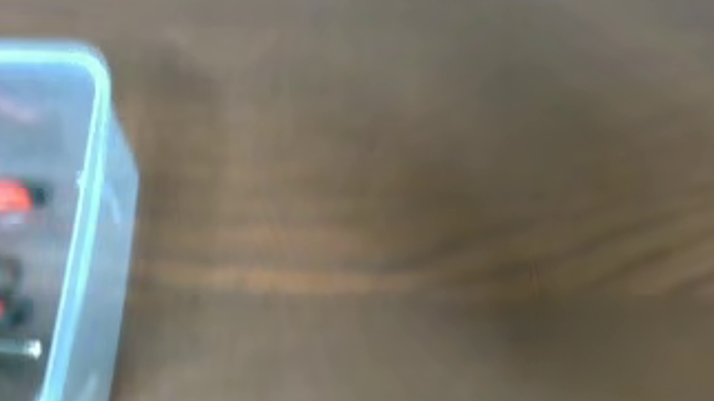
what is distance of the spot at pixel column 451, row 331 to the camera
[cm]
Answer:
The spot at pixel column 451, row 331 sits about 39.5 cm away.
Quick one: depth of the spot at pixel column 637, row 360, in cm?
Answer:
The camera is 38.6 cm from the spot at pixel column 637, row 360.
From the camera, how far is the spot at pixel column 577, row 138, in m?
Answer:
Around 0.452 m.
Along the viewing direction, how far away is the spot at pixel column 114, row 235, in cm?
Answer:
It's 38.7 cm away.
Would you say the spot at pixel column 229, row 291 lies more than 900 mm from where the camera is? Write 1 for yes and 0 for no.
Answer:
0
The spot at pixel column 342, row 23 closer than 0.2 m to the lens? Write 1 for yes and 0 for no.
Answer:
0
